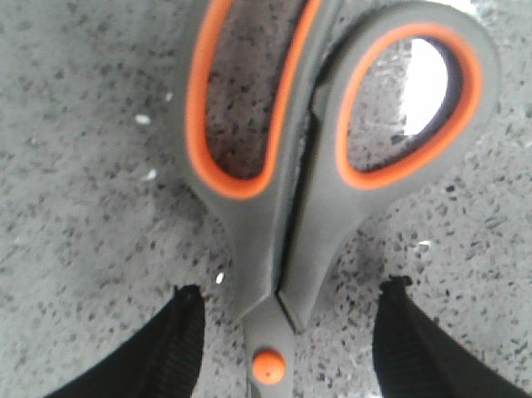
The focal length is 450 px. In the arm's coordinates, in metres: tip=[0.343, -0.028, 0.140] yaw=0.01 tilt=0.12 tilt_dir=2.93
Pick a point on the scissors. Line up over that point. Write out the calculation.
Scissors: pixel (299, 221)
Going straight down, the gripper lands at: (295, 286)
Offset right in the image ≈ -0.001 m
Offset up in the image ≈ 0.020 m
Image right, in the arm's axes = (cos(yaw), sin(yaw)) = (cos(0.01), sin(0.01)) = (1.000, 0.010)
Image up, in the arm's axes = (-sin(yaw), cos(yaw)) = (-0.010, 1.000)
Move = offset right × image right + offset up × image up = -0.001 × (1.000, 0.010) + 0.020 × (-0.010, 1.000) = (-0.001, 0.020) m
New position = tip + move = (0.343, -0.028) + (-0.001, 0.020) = (0.342, -0.008) m
Distance to move = √((-0.001)² + 0.020²) = 0.02002 m
Lined up before moving (within 0.02 m)? 0.02002 ≥ 0.02, so no
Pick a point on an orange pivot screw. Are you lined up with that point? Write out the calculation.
Orange pivot screw: pixel (267, 366)
Going straight down, the gripper lands at: (295, 286)
Offset right in the image ≈ -0.007 m
Offset up in the image ≈ -0.028 m
Image right, in the arm's axes = (cos(yaw), sin(yaw)) = (cos(0.01), sin(0.01)) = (1.000, 0.010)
Image up, in the arm's axes = (-sin(yaw), cos(yaw)) = (-0.010, 1.000)
Move = offset right × image right + offset up × image up = -0.007 × (1.000, 0.010) + (-0.028) × (-0.010, 1.000) = (-0.007, -0.028) m
New position = tip + move = (0.343, -0.028) + (-0.007, -0.028) = (0.336, -0.056) m
Distance to move = √((-0.007)² + (-0.028)²) = 0.029 m
Lined up (within 0.02 m)? 0.029 ≥ 0.02, so no
